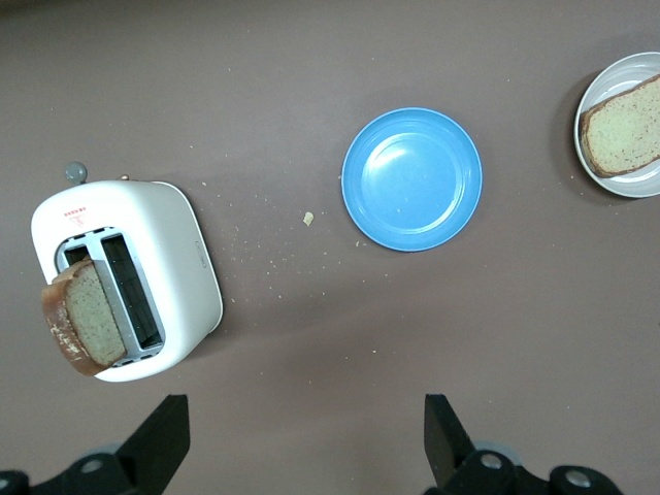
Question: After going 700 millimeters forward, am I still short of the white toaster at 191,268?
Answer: no

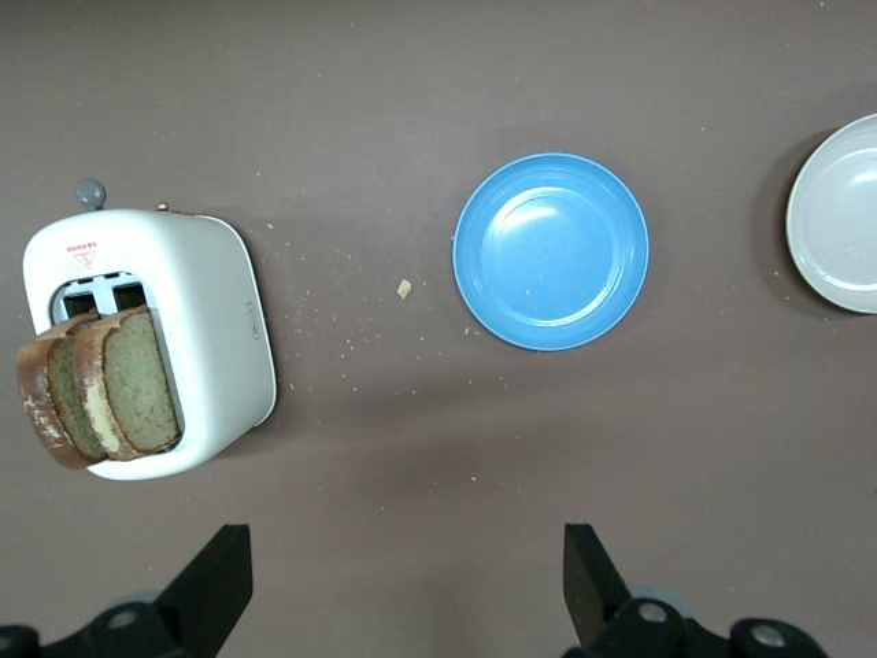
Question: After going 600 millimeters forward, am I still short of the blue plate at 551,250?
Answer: no

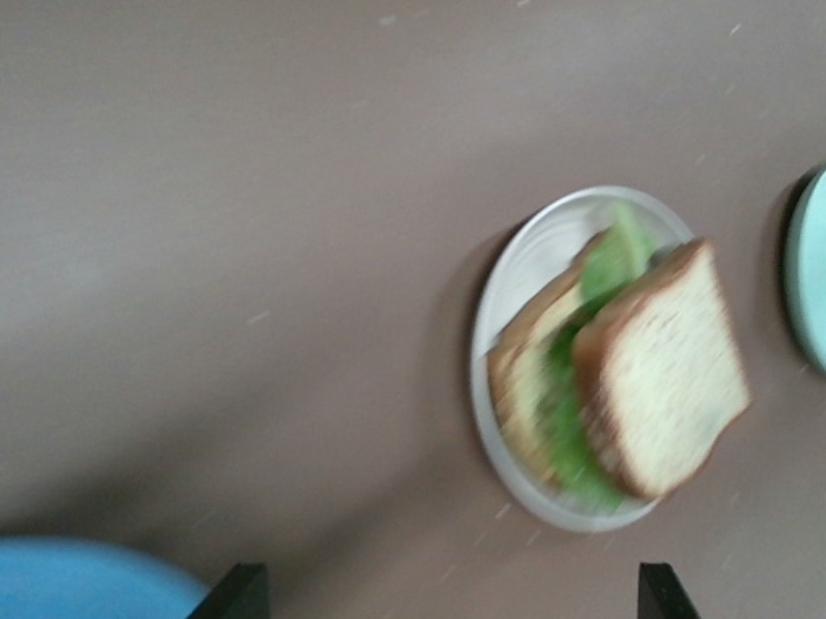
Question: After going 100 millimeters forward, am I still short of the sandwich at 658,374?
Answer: yes

